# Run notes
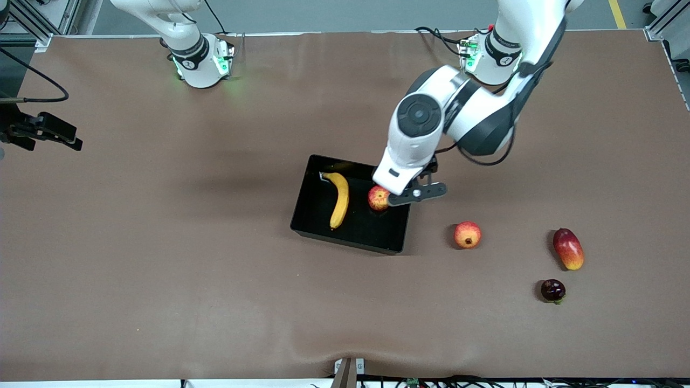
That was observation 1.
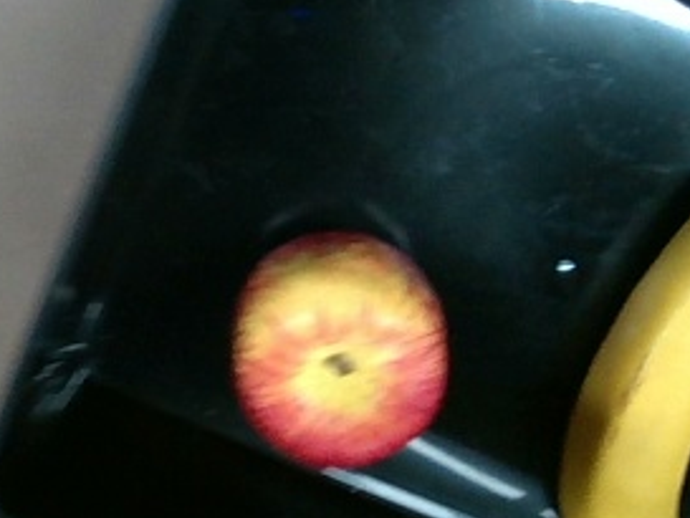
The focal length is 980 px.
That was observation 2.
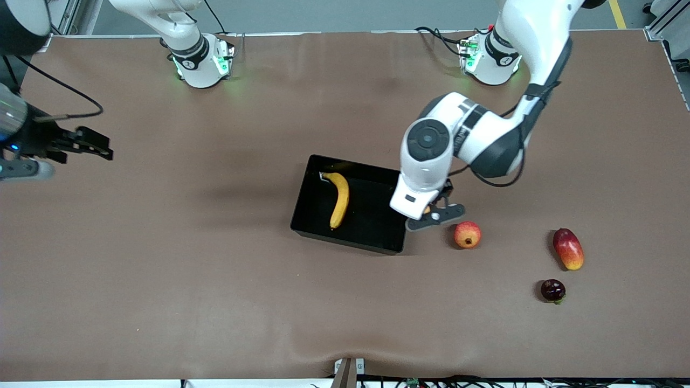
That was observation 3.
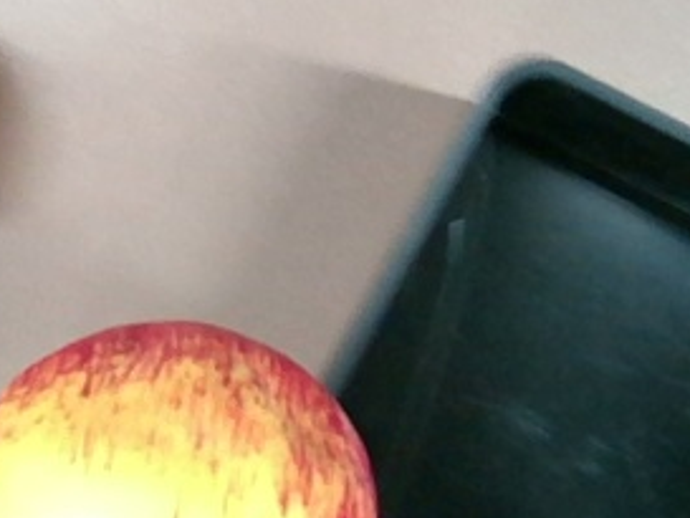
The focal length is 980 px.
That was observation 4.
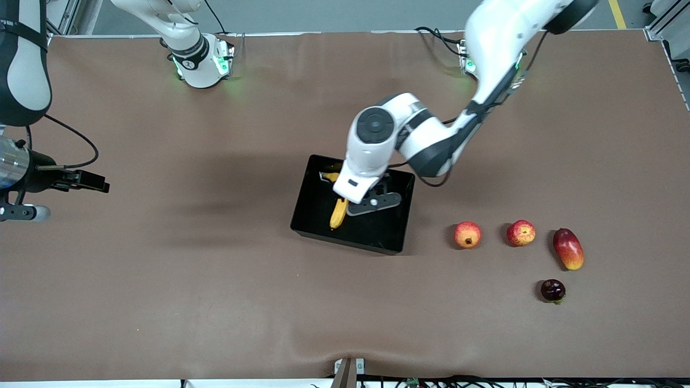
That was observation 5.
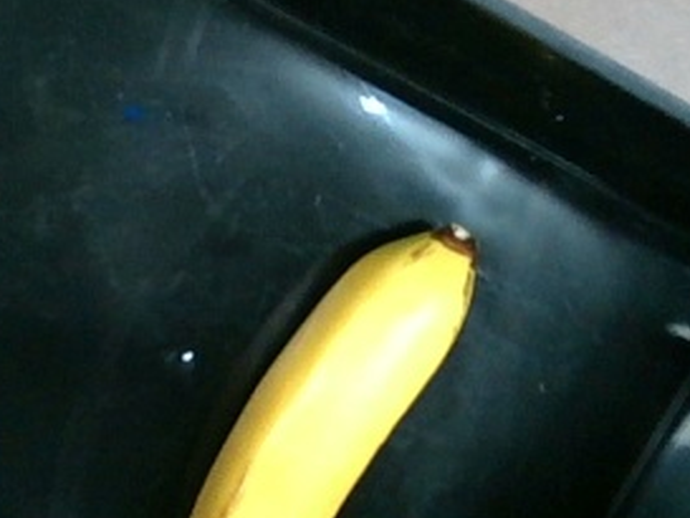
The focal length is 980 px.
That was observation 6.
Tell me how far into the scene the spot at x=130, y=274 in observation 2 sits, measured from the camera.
36.5 cm

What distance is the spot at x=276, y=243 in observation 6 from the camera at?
30.0 cm

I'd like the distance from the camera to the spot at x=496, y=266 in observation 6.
31.4 cm

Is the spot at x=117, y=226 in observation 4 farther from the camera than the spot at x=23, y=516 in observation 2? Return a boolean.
true

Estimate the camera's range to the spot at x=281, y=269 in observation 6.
30.2 cm

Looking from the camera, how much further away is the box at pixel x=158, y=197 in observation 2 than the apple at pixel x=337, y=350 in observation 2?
5.6 cm

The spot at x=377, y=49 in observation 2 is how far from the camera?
34.6 cm

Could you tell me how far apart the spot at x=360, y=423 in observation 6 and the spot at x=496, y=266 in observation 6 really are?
7.2 cm

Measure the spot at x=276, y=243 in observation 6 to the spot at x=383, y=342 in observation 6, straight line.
4.9 cm

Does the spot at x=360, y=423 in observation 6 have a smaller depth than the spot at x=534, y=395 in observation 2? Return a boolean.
true

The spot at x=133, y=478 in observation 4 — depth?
11.9 cm

